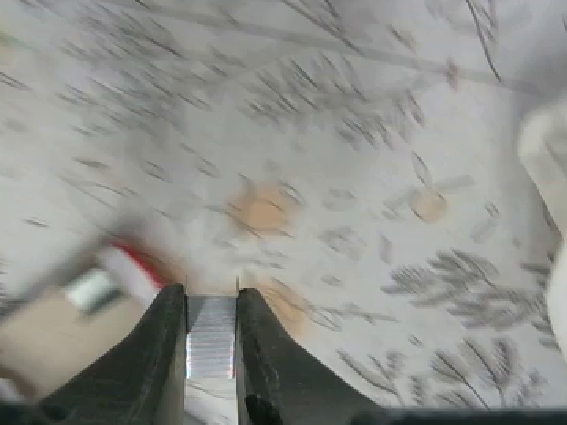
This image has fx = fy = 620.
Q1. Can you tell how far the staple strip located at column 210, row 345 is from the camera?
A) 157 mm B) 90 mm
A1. A) 157 mm

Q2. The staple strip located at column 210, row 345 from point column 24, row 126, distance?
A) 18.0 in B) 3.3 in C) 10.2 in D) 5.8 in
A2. B) 3.3 in

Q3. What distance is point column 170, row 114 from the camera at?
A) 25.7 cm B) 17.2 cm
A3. B) 17.2 cm

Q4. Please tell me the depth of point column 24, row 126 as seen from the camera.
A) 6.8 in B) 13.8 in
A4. A) 6.8 in

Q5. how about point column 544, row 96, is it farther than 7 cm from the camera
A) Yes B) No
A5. A) Yes

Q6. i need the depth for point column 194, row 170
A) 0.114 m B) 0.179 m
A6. B) 0.179 m

